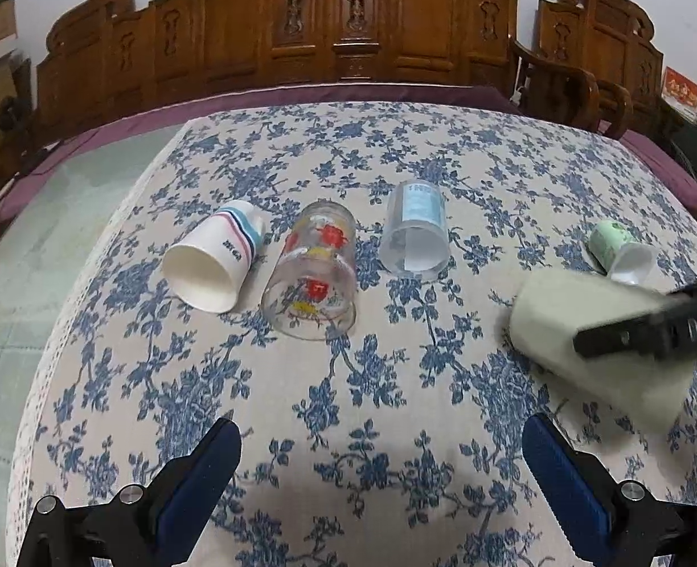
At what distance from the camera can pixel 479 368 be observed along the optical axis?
9.47 inches

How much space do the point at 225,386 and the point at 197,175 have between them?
1.109 feet

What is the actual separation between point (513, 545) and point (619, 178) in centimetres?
63.4

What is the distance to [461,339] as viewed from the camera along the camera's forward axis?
10.13 inches

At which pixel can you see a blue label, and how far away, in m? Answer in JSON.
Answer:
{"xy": [423, 203], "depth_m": 0.288}

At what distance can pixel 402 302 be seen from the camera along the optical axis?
0.287 metres

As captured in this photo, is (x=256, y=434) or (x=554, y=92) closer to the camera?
(x=256, y=434)

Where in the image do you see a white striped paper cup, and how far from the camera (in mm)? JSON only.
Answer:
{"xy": [216, 261], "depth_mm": 251}

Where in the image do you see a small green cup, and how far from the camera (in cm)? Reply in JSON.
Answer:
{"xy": [620, 249], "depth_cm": 26.6}

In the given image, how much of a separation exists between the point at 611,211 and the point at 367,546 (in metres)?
0.517

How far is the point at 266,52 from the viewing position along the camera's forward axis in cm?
107.7

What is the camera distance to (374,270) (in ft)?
1.021

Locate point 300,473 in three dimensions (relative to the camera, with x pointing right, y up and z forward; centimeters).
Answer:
(-3.3, -11.7, 19.4)

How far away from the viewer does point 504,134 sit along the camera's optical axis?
1.797 feet

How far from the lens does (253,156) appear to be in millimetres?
474

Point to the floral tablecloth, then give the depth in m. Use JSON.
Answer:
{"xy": [384, 389], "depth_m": 0.235}

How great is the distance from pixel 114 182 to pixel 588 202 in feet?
2.435

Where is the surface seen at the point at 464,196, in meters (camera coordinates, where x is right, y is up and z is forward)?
(0.134, 0.105, 0.388)

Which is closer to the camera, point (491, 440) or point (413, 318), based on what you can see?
point (491, 440)

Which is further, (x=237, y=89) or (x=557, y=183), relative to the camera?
(x=237, y=89)

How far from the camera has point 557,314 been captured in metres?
0.195
